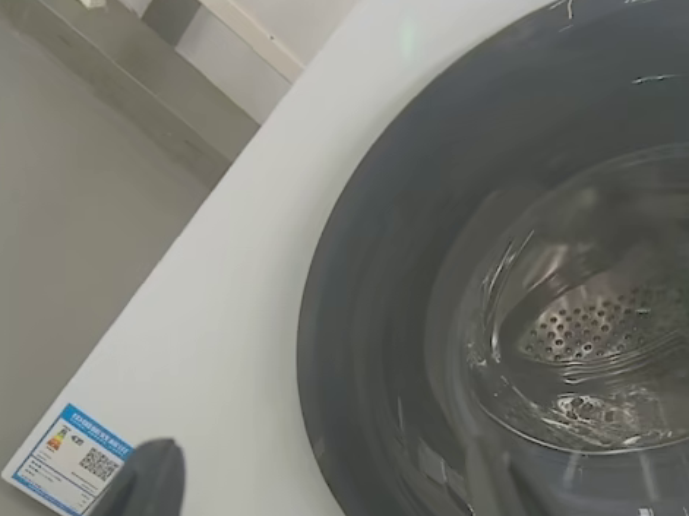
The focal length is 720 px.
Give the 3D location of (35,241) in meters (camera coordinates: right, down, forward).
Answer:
(-0.354, -0.018, 0.838)

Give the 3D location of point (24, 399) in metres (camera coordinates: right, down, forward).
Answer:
(-0.302, 0.134, 0.676)

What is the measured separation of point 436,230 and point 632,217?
13.6 centimetres

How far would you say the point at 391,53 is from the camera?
0.411 meters

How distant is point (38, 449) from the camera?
557 millimetres

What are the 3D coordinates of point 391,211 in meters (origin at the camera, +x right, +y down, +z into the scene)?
(0.025, -0.026, 0.412)

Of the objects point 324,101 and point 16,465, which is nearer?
point 324,101

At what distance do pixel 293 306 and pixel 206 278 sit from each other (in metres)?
0.059

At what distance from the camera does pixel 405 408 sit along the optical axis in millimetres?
485

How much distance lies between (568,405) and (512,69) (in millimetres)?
282

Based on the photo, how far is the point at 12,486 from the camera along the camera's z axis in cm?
60.3

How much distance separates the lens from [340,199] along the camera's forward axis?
42.9cm

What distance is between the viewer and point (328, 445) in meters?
0.493

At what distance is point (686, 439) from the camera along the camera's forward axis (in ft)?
1.807

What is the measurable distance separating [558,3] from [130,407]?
15.17 inches

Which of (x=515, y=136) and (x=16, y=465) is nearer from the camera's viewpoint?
(x=515, y=136)

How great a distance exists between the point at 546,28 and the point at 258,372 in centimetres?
28.3

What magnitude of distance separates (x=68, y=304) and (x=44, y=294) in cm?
2.8

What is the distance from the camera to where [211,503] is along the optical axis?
0.562m

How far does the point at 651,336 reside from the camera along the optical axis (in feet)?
1.706
